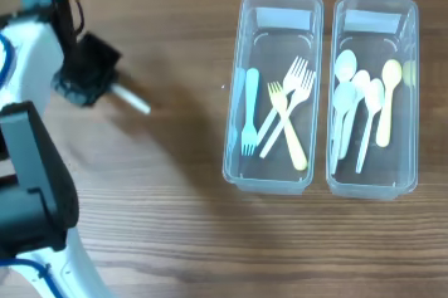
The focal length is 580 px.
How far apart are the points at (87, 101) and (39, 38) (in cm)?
22.4
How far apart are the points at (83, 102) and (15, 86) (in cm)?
29.6
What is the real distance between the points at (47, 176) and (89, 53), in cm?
34.8
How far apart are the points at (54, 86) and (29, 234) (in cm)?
38.0
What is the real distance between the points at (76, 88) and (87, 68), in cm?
5.9
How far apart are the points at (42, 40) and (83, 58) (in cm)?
15.5
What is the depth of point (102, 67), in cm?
84.1
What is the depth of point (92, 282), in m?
0.625
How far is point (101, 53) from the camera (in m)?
0.845
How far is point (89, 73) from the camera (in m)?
0.809
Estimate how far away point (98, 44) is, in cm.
84.7
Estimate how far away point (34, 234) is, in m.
0.527
